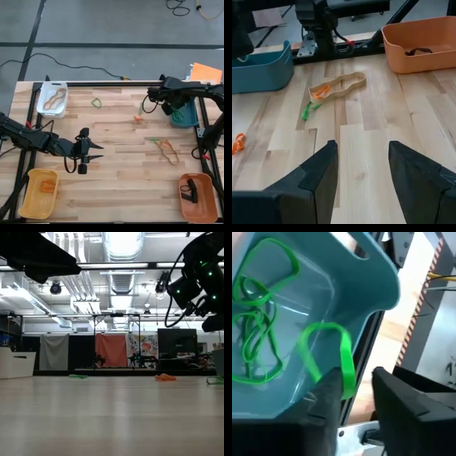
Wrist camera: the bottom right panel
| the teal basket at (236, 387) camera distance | 190 mm. |
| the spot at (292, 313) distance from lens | 211 mm. |
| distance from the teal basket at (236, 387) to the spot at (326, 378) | 141 mm. |
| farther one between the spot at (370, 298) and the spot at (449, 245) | The spot at (449, 245). |
